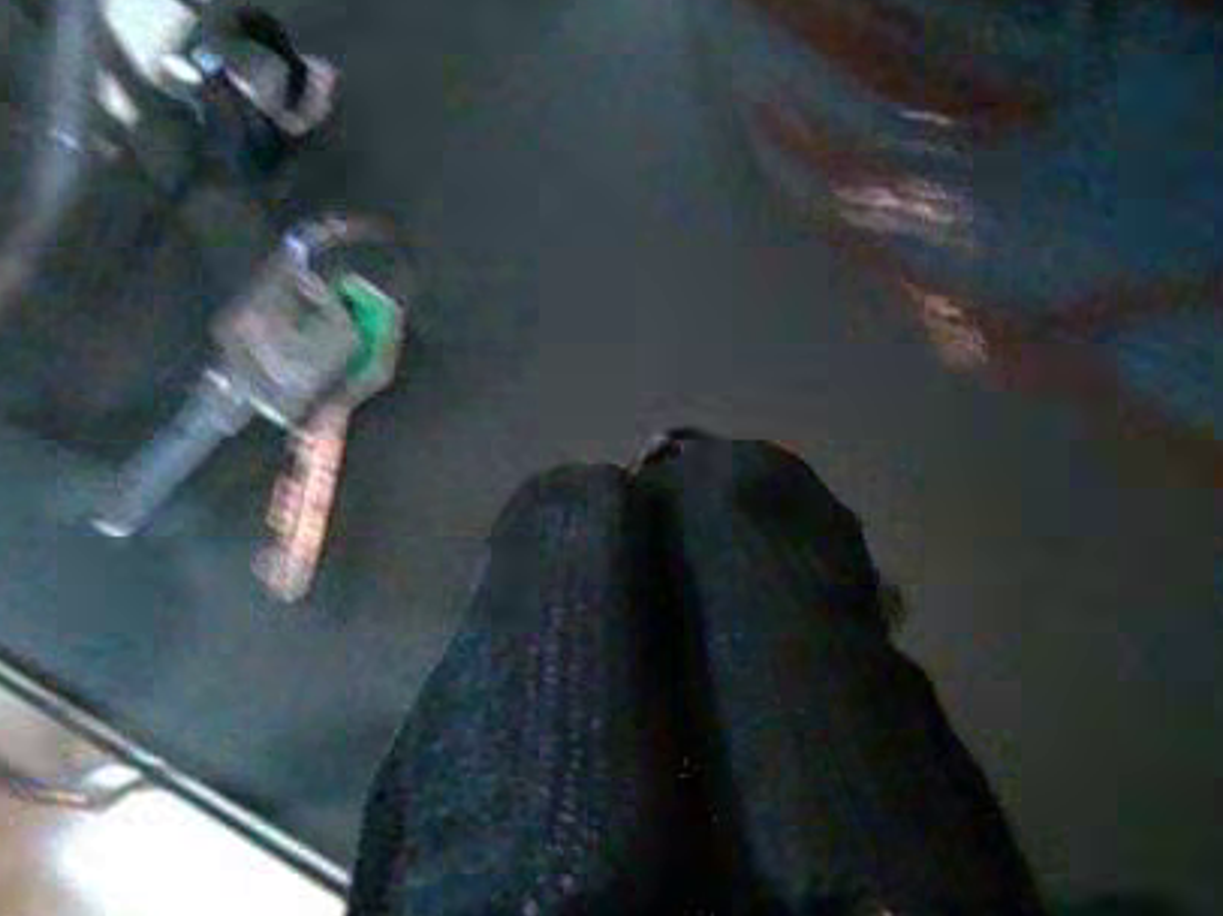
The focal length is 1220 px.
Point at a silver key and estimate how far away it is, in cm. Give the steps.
Pixel: (308, 489)
Edge pixels: (277, 599), (383, 295)
Size in pixels = sqrt((383 - 277)^2 + (599 - 295)^2) = 322 px
True size ≈ 4.7 cm
Distance from the camera = focal length * true size / size in pixels = 1220 * 4.7 / 322 = 17.8 cm
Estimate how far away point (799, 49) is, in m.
0.179
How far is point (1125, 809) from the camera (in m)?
0.120
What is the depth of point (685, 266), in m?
0.170
